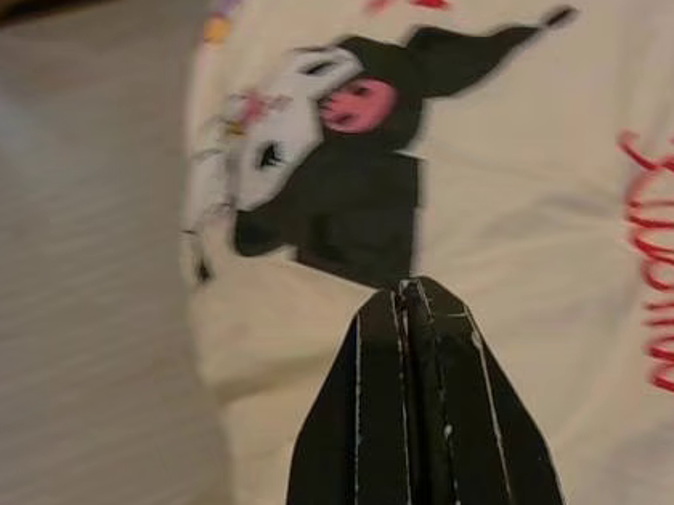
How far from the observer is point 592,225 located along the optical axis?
257mm

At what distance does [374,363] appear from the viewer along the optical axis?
0.276ft

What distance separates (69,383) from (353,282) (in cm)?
70.0

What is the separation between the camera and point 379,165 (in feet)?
1.007

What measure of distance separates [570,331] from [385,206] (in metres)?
0.099

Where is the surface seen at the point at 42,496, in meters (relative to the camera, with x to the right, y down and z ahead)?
(-0.354, 0.294, 0.808)

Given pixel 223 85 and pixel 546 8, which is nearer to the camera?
pixel 546 8

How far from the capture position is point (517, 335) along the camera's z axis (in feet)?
0.767

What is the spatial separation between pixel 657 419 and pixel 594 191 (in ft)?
0.336

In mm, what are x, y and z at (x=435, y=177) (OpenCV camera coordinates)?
(45, -34, 293)

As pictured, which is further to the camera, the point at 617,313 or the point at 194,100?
the point at 194,100

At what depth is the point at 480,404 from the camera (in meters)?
0.074

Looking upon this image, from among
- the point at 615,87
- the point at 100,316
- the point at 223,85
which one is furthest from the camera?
the point at 100,316

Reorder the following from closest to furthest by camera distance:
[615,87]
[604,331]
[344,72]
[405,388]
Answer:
[405,388]
[604,331]
[615,87]
[344,72]

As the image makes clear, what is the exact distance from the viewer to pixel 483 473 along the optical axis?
0.221 feet

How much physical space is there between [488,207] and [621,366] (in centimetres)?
8.8

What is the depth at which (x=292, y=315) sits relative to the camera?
0.948 feet

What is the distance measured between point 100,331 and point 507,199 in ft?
2.446

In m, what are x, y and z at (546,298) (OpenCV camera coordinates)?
(0.078, 0.017, 0.240)

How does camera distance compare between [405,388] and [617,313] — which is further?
[617,313]

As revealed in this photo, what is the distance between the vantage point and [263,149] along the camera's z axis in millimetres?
351

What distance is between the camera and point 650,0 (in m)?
0.334

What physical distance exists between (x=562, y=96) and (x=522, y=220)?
7.7 cm
